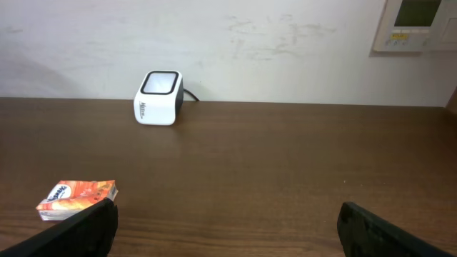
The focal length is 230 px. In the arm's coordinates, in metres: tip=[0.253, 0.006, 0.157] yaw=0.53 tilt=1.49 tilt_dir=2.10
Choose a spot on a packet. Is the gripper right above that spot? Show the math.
Packet: pixel (73, 195)
Going straight down, the gripper lands: below the picture
Offset right in the picture ≈ -0.194 m
Offset up in the picture ≈ 0.144 m
Picture right, in the arm's axes = (cos(yaw), sin(yaw)) = (cos(0.53), sin(0.53)) = (0.863, 0.506)
Picture up, in the arm's axes = (-sin(yaw), cos(yaw)) = (-0.506, 0.863)
Move = offset right × picture right + offset up × picture up = -0.194 × (0.863, 0.506) + 0.144 × (-0.506, 0.863) = (-0.240, 0.026) m
Goal = tip + move = (0.253, 0.006) + (-0.240, 0.026) = (0.013, 0.032) m
Distance to move = √((-0.240)² + 0.026²) = 0.241 m
Lined up (within 0.02 m)? 0.241 ≥ 0.02, so no
